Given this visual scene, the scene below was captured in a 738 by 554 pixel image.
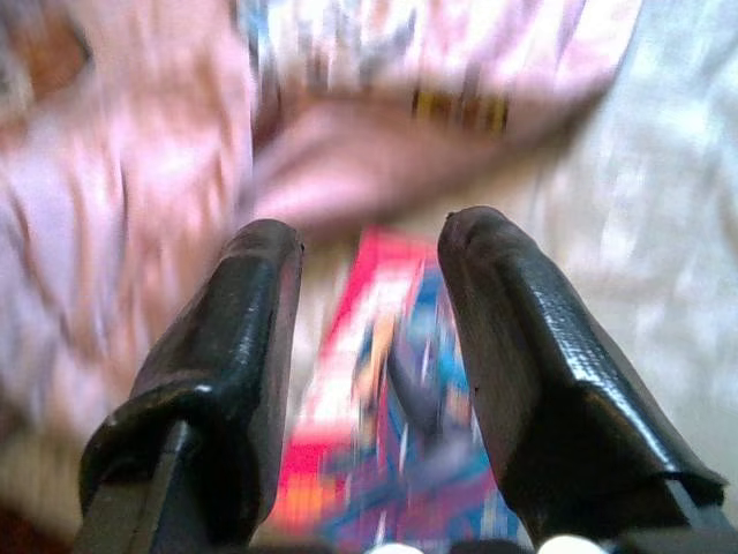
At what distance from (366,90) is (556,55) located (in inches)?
8.00

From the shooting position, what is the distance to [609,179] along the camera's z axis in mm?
387

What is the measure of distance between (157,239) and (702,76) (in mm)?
509

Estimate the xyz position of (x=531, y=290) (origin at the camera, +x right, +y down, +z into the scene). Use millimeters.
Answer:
(23, 3, 64)

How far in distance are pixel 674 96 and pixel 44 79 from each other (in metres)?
0.61

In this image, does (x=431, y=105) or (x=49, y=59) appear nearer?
(x=431, y=105)

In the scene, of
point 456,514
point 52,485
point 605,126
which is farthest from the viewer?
point 605,126

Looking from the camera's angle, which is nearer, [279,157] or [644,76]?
[279,157]

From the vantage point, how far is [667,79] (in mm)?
436

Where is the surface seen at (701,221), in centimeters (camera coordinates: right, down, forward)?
(26.7, -4.1, 36.3)

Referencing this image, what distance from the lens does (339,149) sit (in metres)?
0.35

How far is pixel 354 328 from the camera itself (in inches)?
12.89

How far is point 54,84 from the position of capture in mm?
454

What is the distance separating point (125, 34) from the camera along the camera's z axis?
47.9 centimetres

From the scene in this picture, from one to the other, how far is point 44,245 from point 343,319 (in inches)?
8.11

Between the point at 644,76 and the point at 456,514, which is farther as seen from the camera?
the point at 644,76

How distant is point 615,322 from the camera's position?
0.33 m

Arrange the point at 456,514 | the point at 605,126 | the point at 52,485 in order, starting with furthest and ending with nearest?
the point at 605,126, the point at 52,485, the point at 456,514

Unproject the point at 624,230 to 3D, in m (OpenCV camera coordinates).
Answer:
(0.205, -0.033, 0.363)

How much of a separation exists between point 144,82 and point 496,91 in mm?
334

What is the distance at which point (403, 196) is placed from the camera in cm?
36.5

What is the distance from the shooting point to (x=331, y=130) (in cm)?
35.6

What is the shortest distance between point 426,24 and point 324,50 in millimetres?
106
